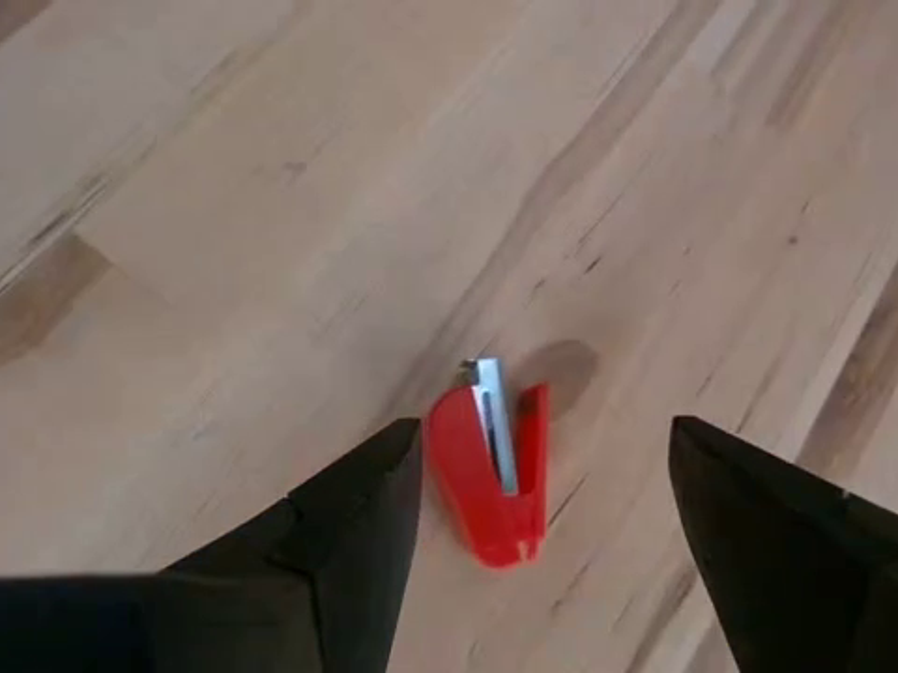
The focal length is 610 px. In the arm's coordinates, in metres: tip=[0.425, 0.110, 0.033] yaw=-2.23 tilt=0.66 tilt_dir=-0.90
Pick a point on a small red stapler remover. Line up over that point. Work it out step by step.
Small red stapler remover: at (489, 468)
Going straight down, the gripper lands at: (526, 457)
Gap right in the picture: about -0.010 m
Gap up in the picture: about -0.002 m
Picture right, in the arm's axes = (cos(yaw), sin(yaw)) = (cos(-2.23), sin(-2.23)) = (-0.612, -0.790)
Picture up, in the arm's axes = (-sin(yaw), cos(yaw)) = (0.790, -0.612)
Move = gap right * picture right + gap up * picture up = -0.010 * (-0.612, -0.790) + (-0.002) * (0.790, -0.612) = (0.005, 0.009) m
Target = tip + move = (0.425, 0.110) + (0.005, 0.009) = (0.430, 0.119) m
Distance to move = sqrt(0.005^2 + 0.009^2) = 0.010 m
Already lined up (within 0.02 m)? 0.010 < 0.02, so yes
